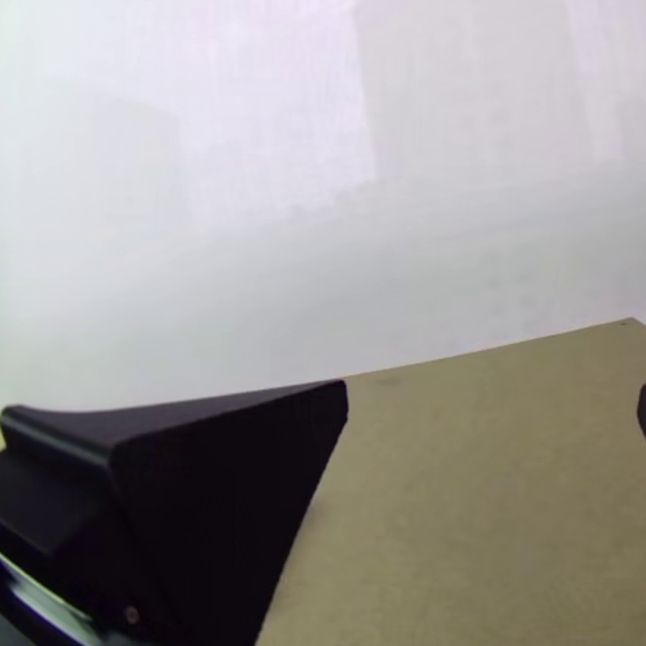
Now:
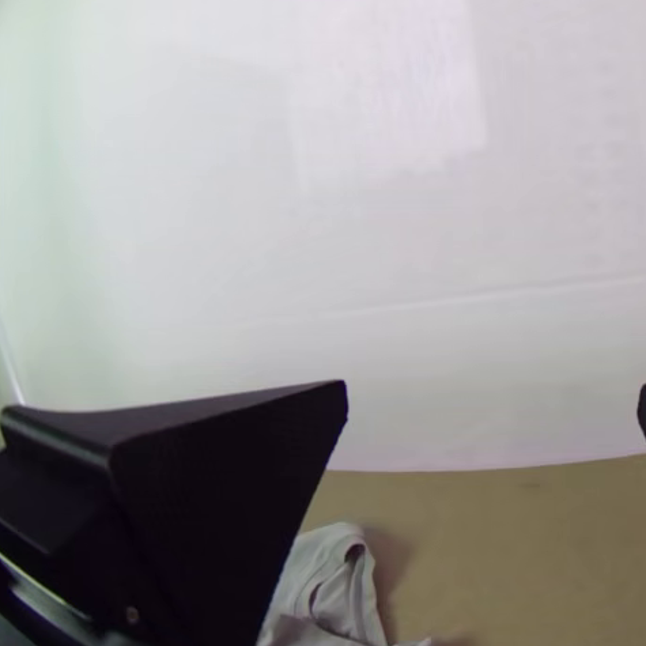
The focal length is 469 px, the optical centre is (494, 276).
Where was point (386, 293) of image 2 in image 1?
[243, 203]
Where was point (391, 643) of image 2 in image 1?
hidden
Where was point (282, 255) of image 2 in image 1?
[153, 180]
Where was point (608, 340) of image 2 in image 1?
[451, 231]
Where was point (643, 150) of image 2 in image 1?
[469, 55]
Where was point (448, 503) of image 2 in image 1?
hidden
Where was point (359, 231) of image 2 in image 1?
[220, 148]
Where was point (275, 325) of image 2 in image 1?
[145, 251]
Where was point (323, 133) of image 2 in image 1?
[194, 66]
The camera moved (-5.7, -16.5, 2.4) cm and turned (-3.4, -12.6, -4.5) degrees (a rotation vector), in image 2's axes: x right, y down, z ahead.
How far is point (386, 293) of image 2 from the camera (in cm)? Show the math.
Match in image 1: (243, 203)
Lens distortion: too large to triangulate
Depth ≈ 54.8 cm
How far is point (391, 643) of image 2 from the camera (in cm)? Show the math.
Match in image 1: hidden, so can't triangulate
Depth ≈ 30.7 cm
